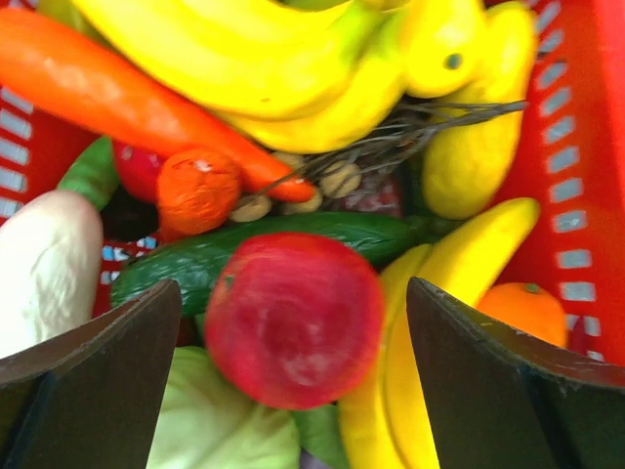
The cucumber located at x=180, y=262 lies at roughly 8.5 inches from the camera.
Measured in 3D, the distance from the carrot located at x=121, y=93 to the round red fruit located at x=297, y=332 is 5.4 inches.
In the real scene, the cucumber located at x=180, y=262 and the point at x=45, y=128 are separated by 4.7 inches, point to point.
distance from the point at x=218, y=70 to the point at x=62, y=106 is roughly 3.0 inches
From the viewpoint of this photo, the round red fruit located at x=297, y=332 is 6.1 inches away.
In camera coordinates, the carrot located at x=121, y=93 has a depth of 7.6 inches.
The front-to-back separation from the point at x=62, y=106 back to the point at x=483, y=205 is 2.5 inches.
